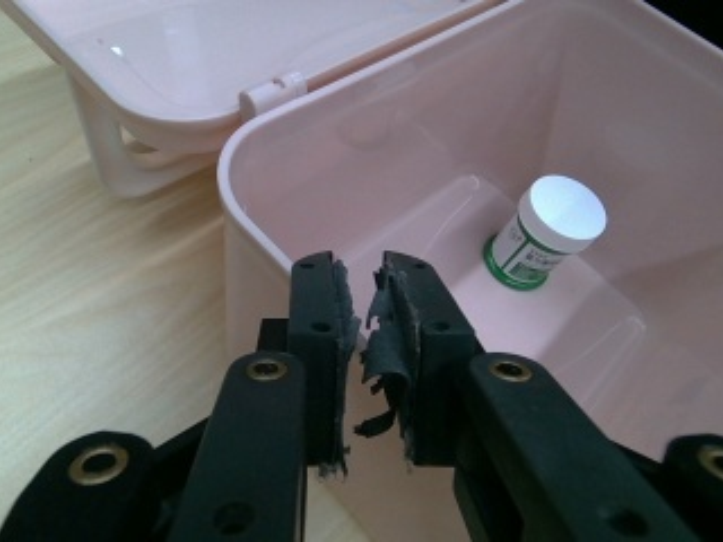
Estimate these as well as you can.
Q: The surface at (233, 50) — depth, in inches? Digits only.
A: 8.0
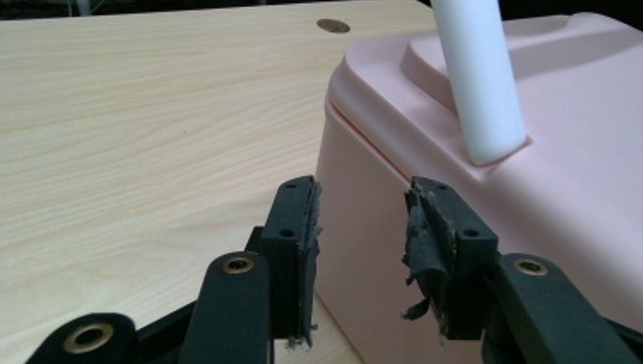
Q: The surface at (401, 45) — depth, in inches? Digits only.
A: 6.2
